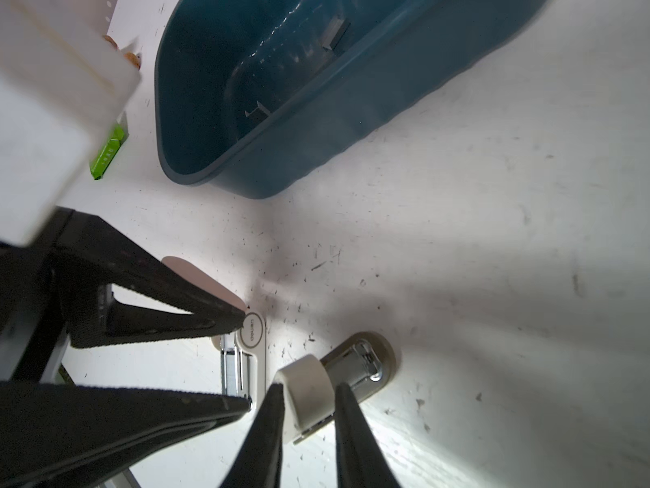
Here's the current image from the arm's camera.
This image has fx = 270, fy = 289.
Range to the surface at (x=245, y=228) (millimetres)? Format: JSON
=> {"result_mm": 212}
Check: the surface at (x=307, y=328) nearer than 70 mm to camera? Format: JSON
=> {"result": false}
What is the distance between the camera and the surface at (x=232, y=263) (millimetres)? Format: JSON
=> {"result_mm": 213}
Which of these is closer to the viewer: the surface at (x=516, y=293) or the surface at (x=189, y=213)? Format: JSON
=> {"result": "surface at (x=516, y=293)"}
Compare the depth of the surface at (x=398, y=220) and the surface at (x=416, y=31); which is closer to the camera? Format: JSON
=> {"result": "surface at (x=416, y=31)"}
